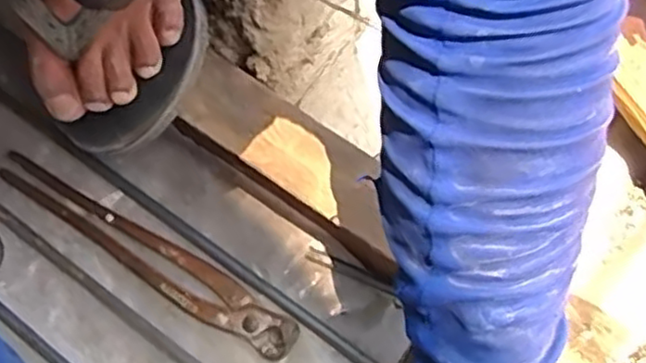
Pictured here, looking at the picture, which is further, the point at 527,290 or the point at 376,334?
the point at 376,334

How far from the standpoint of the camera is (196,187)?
490 mm

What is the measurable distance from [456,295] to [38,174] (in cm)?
33.9

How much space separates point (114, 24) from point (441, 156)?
9.85 inches

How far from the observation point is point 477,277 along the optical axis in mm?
255

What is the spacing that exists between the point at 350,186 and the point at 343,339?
0.343 ft

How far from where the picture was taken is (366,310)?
45.0 centimetres

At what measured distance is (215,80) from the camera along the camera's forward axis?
438 millimetres

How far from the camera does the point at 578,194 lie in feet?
0.810

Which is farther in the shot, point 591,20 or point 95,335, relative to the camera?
point 95,335

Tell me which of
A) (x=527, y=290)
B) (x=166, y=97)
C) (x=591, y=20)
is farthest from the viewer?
(x=166, y=97)

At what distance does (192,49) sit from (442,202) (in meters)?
0.236

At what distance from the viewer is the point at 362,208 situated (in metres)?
0.401

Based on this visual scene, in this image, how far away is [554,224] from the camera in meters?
0.247

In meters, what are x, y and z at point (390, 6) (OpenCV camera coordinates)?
(0.025, -0.064, 0.257)

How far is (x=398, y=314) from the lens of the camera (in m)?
0.448

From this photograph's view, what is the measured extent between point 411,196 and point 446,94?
4.6 cm

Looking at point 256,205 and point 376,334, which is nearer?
point 376,334

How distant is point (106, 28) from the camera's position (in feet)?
1.359

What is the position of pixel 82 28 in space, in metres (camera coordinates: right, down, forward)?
(-0.138, -0.087, 0.413)

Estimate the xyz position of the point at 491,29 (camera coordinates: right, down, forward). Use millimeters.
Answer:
(54, -49, 223)

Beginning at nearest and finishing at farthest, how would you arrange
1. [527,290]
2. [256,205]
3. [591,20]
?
[591,20] < [527,290] < [256,205]
